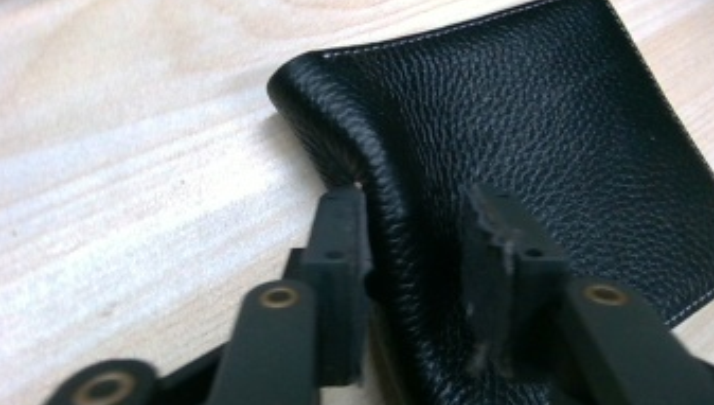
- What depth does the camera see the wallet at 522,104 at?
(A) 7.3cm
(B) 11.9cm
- B
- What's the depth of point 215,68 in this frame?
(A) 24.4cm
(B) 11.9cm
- B
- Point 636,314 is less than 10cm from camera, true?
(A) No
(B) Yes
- B
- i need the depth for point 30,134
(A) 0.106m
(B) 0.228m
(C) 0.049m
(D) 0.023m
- A
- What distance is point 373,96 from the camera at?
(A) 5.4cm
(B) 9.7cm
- B
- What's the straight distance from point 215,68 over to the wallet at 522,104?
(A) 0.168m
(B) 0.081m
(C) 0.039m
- B
